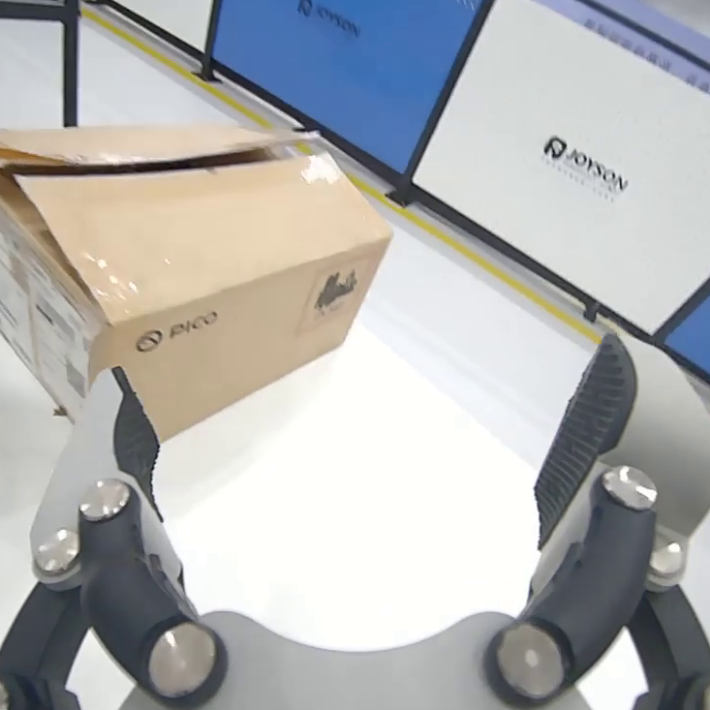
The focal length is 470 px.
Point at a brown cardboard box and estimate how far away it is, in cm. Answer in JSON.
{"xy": [200, 258], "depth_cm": 33.4}
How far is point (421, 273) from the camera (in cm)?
200.9
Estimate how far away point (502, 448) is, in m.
0.540
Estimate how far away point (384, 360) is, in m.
0.575
